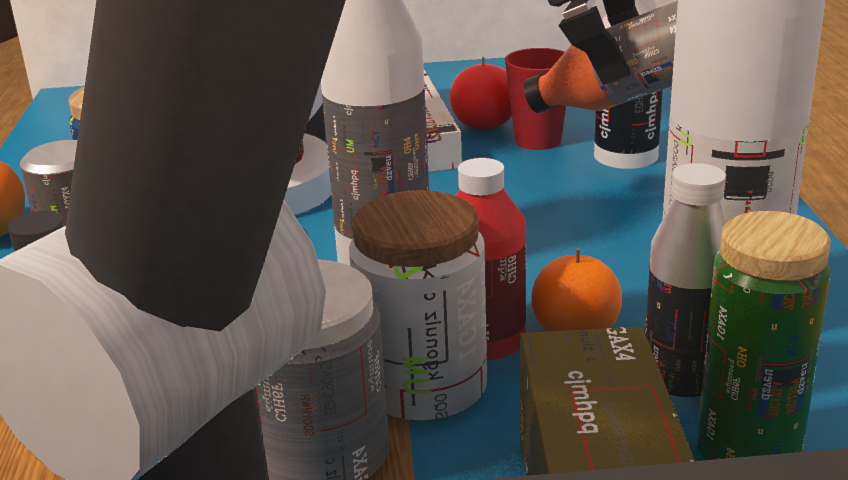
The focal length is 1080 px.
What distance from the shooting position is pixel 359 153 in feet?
2.563

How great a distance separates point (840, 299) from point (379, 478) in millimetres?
379

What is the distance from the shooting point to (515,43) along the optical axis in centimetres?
129.7

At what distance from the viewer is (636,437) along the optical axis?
1.765 feet

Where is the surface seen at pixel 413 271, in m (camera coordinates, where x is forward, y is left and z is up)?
(0.629, 0.006, -0.018)

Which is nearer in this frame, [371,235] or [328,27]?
[328,27]

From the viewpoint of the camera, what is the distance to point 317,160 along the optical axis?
0.969 metres

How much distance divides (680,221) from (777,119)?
10.0cm

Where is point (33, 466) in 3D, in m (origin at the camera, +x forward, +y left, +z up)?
(0.662, 0.240, -0.139)

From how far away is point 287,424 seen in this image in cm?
59.7

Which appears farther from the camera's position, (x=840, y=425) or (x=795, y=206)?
(x=795, y=206)

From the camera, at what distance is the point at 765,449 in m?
0.603

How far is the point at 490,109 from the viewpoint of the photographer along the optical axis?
42.11 inches

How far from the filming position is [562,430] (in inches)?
21.47

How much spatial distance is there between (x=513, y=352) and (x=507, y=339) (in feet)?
0.046

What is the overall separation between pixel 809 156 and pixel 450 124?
1.919 meters

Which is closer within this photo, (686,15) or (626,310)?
(686,15)
